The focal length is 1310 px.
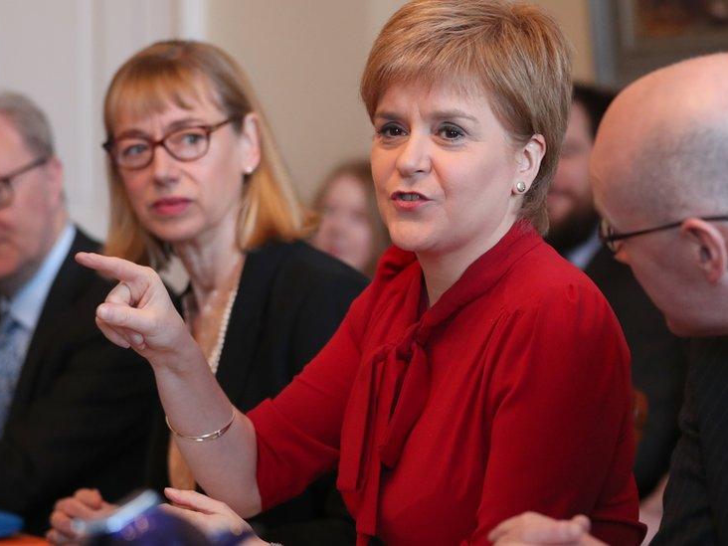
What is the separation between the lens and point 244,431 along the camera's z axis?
2151mm

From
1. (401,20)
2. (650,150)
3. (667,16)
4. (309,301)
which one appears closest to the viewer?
(650,150)

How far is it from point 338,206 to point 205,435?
9.39 ft

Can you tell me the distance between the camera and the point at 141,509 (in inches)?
48.5

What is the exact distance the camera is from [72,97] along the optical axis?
4.96 metres

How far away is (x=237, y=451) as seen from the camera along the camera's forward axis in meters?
2.14

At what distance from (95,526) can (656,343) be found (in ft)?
7.53

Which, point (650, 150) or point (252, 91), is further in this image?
point (252, 91)

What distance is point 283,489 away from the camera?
220cm

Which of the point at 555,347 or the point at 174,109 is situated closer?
the point at 555,347

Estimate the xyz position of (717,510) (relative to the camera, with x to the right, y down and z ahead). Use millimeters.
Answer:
(513, 345, 1887)

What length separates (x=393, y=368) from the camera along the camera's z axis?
1.98 metres

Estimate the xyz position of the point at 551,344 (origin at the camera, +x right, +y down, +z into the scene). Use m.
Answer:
(0.26, 0.10, 1.80)

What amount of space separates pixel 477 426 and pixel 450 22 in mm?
593

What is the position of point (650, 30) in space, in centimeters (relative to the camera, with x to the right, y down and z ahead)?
(98, -83, 445)

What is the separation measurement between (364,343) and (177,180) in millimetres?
837

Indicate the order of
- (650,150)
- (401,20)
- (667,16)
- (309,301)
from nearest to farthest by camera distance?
(650,150)
(401,20)
(309,301)
(667,16)

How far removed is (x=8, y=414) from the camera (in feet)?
10.8

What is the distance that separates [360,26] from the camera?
474 centimetres

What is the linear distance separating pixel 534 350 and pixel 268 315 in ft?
3.36

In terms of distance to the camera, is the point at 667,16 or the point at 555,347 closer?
the point at 555,347

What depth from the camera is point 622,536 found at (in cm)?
192

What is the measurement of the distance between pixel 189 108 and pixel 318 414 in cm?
91
